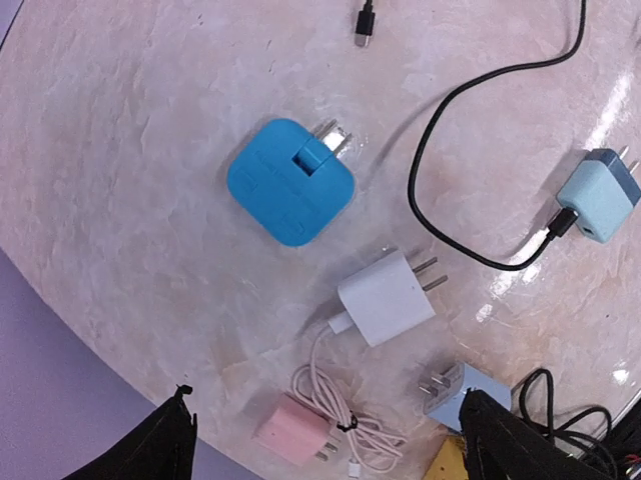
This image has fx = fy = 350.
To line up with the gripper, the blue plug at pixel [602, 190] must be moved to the left in this image.
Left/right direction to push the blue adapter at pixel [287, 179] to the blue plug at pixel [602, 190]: right.
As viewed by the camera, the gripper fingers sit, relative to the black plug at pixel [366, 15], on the left.
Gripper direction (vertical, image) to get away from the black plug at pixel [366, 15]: down.
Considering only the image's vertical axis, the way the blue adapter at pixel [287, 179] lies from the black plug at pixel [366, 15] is down.
